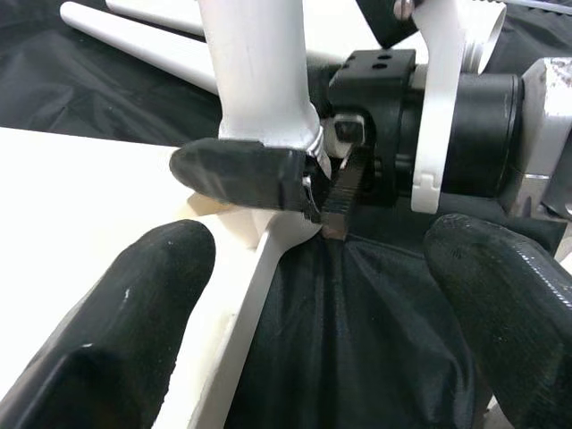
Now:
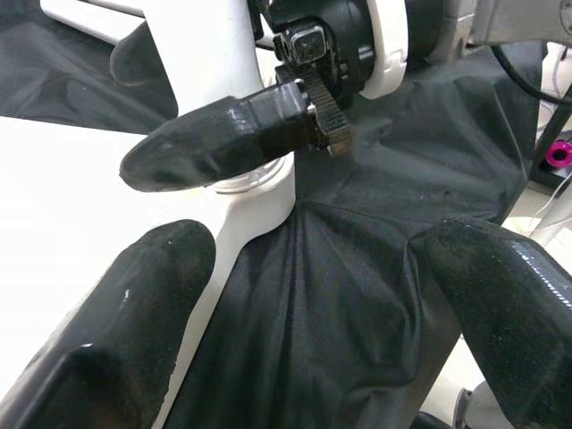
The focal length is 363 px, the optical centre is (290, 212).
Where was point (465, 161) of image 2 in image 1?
hidden
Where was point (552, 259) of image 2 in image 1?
on the gripper
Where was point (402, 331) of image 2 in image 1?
[454, 384]
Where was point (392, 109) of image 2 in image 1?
hidden
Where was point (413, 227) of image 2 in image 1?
hidden
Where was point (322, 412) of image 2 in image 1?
out of view
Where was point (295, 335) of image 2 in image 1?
[341, 387]
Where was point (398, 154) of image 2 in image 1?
hidden
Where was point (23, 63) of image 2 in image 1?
[46, 77]
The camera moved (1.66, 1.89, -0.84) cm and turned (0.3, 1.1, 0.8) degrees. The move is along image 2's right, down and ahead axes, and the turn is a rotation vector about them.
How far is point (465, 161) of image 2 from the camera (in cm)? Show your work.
Same point in image 1: hidden, so can't triangulate
Depth ≈ 21.4 cm
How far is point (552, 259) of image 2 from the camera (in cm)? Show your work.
Same point in image 1: it moves with the camera, so can't triangulate
Depth ≈ 6.8 cm
